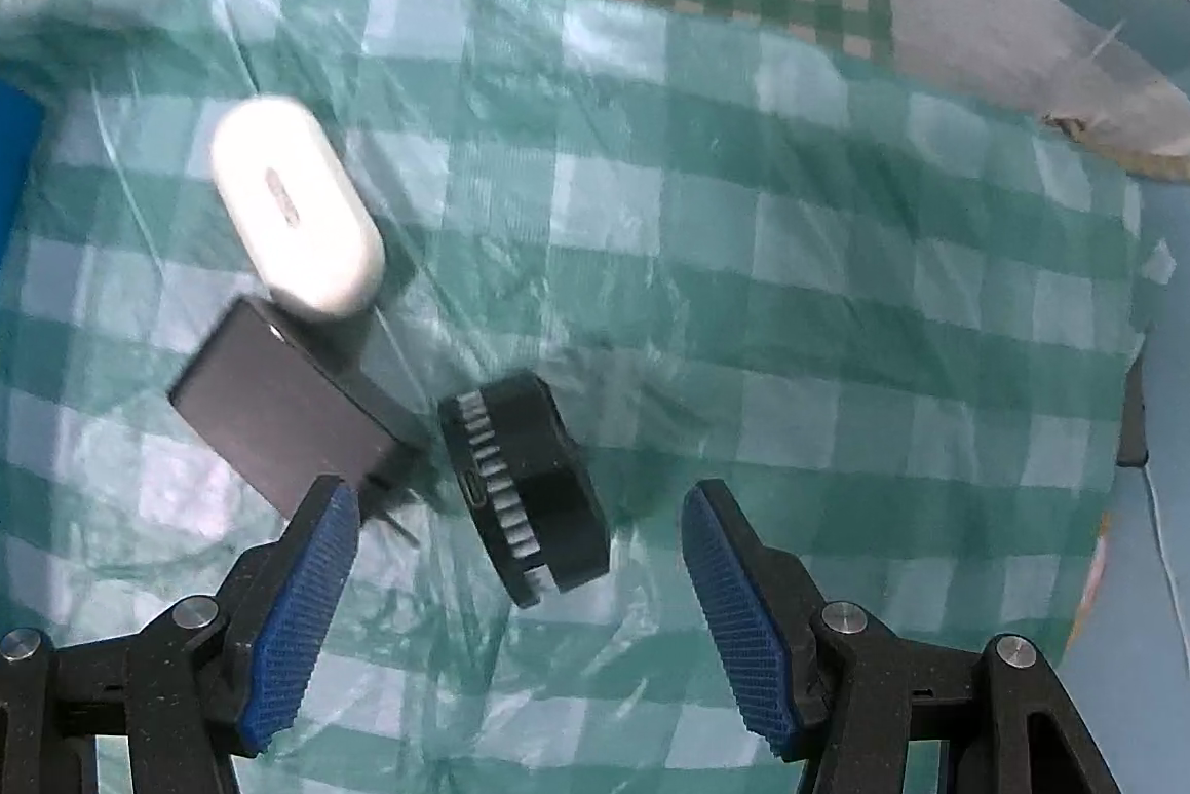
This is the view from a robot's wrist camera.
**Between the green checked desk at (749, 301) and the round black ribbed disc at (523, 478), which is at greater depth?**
the green checked desk

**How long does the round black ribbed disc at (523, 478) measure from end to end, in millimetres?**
~54 millimetres

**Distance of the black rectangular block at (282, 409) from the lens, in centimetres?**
~15.3 centimetres

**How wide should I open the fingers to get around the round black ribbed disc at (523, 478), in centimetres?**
~2.7 centimetres

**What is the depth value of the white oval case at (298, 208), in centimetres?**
~17.0 centimetres

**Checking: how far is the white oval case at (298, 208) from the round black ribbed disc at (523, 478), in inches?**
~3.9 inches

